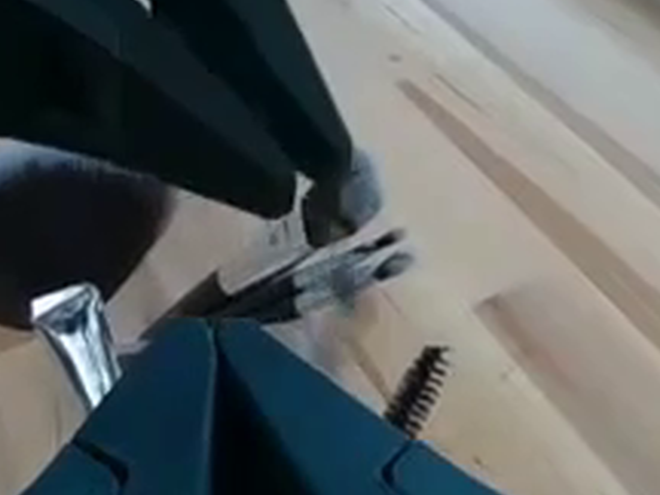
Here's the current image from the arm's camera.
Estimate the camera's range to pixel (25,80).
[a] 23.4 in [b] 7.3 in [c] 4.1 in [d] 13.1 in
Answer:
b
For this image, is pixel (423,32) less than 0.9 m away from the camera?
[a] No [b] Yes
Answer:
b
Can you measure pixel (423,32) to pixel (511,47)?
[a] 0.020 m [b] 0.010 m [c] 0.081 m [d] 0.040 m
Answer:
d
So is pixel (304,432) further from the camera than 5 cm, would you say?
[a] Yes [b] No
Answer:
a
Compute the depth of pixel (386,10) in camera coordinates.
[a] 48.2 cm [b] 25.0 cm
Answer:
a
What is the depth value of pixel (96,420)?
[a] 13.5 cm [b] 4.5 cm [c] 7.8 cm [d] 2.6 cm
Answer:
c
